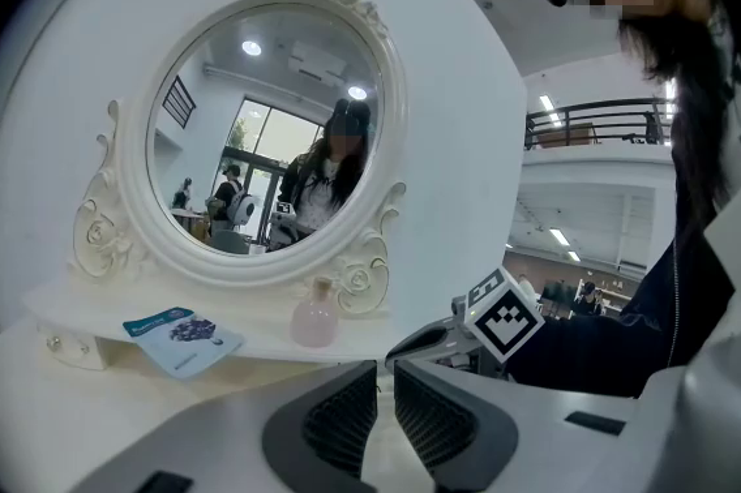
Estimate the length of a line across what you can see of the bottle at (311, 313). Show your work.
True size ≈ 7.0 cm
Endpoints: (294, 313), (337, 313)
Size in pixels = 337 − 294 = 43 px
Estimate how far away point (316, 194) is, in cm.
35.7
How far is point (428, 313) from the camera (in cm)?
58.1
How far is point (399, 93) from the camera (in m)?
0.35
